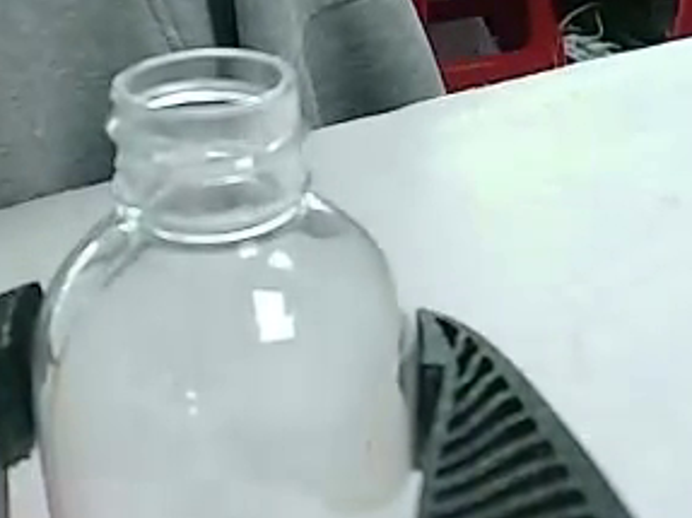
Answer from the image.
Query: How much larger is the depth of the point at <456, 227> than that of the point at <235, 408>, in mm?
Result: Approx. 324 mm.
Query: Find the distance between the open bottle at pixel <223, 461> and the camera. (in mm)
Result: Approx. 120 mm.
Query: Which is farther away in this picture, the point at <471, 295> or the point at <666, 514>?
Result: The point at <471, 295>.
Query: I want to know how far the point at <203, 425> is from the open bottle at pixel <223, 461>. (in mm)
Result: Approx. 5 mm.
Query: How far away from the viewer does the point at <203, 425> sit, in mm?
Result: Approx. 118 mm.
Query: I'd like the distance from the camera to the point at <681, 312>. (in mm)
Result: Approx. 386 mm.
